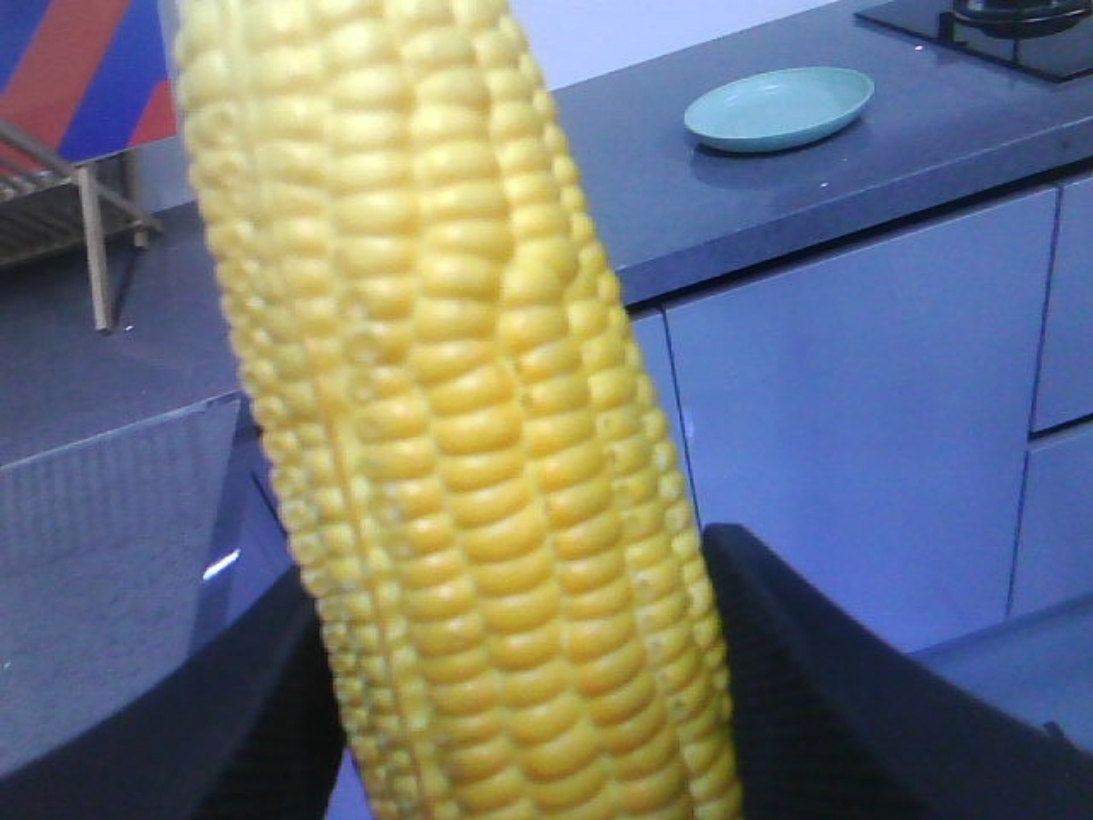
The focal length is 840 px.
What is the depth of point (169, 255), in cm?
113.7
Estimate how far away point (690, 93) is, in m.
1.15
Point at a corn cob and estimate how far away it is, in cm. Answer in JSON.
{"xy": [477, 427], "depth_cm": 8.1}
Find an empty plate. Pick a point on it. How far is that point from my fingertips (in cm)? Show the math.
Where the fingertips would meet: at (530, 584), depth ≈ 12.0 cm
Empty plate: at (779, 108), depth ≈ 101.1 cm
Forward = object depth - fingertip depth = 101.1 - 12.0 = 89.1 cm
Right of the fingertips ≈ 29.9 cm
Down from the fingertips ≈ -34.8 cm
Distance = √(forward² + right² + down²) = √(89.1² + 29.9² + (-34.8)²) = 100.2 cm
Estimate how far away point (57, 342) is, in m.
0.99
